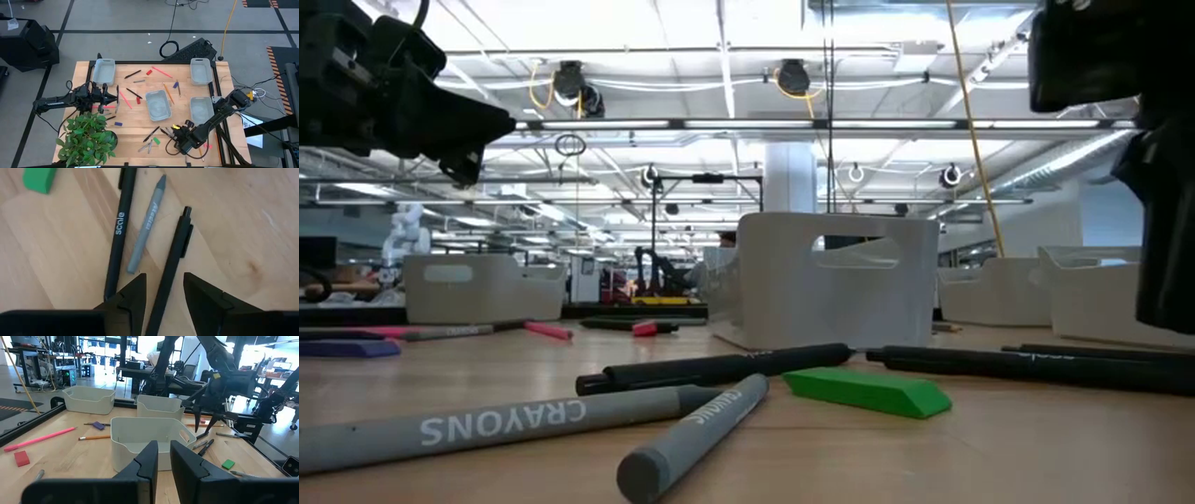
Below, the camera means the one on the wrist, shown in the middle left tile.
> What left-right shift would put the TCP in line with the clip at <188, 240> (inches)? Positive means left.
-0.8
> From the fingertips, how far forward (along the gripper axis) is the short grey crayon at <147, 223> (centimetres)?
2.7
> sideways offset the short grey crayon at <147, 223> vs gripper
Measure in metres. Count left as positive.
0.013
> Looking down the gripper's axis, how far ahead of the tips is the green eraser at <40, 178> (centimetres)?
4.3
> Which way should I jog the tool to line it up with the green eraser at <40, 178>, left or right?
left
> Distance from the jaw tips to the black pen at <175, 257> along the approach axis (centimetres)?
1.7
